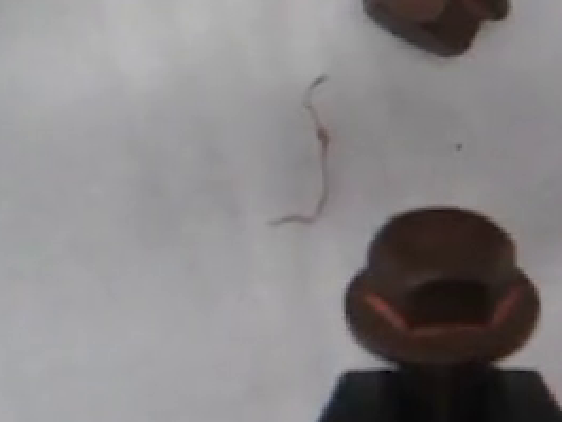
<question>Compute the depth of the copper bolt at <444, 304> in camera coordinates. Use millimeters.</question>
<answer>101mm</answer>
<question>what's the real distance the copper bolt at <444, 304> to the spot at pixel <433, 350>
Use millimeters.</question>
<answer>5mm</answer>
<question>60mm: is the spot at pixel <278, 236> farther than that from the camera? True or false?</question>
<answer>true</answer>
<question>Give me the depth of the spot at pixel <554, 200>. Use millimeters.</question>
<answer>152mm</answer>
